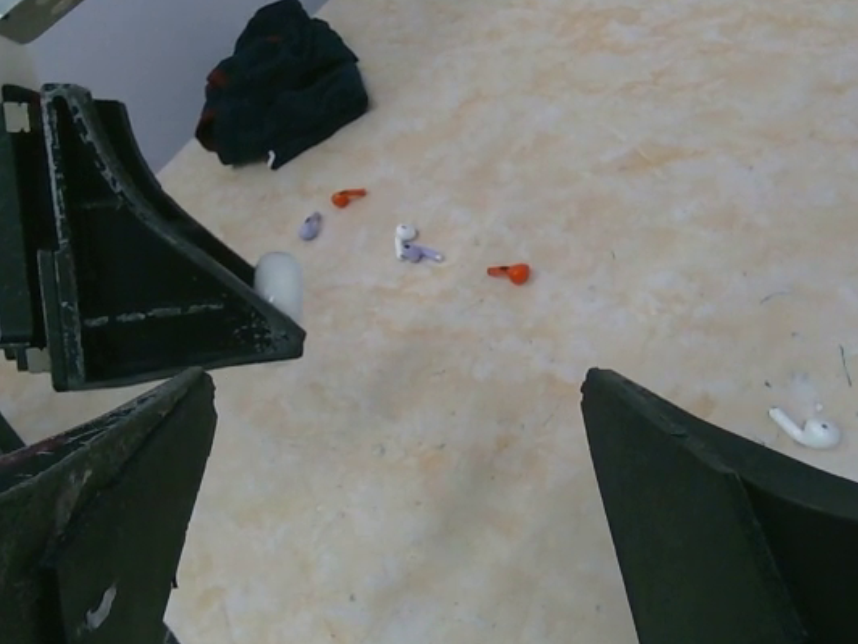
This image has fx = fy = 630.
The gripper needs to line up with the white earbud at x=818, y=434; what side-to-side move does that take? In millimeters, please.
right: 202 mm
How much reach is still needed along the approach axis to get level with the white earbud at x=818, y=434? In millimeters, please.
65 mm
